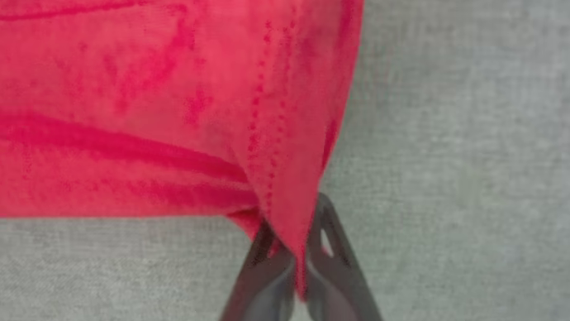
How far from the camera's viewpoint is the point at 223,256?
0.401 feet

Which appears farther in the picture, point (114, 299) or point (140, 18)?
point (114, 299)

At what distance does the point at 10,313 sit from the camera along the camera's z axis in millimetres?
131

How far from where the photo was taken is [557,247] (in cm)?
12.3

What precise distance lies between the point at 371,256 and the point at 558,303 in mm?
69

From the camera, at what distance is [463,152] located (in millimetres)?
114

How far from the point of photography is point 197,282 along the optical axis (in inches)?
4.94

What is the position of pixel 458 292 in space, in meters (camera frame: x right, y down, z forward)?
(0.056, 0.043, 0.128)

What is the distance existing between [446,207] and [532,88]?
0.132 feet

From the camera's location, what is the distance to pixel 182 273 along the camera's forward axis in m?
0.12

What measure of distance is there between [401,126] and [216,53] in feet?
0.17

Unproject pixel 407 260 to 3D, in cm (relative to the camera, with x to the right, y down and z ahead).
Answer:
(3.8, 3.1, 12.3)

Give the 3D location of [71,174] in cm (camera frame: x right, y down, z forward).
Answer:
(-5.9, 0.4, 11.3)

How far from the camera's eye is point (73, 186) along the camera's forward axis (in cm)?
11.4

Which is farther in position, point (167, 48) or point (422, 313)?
point (422, 313)

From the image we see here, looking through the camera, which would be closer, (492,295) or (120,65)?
(120,65)

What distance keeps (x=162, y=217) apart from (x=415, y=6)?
0.295 ft

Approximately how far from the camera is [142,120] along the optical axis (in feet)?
0.35

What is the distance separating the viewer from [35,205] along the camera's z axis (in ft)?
0.38

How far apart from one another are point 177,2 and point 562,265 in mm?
139
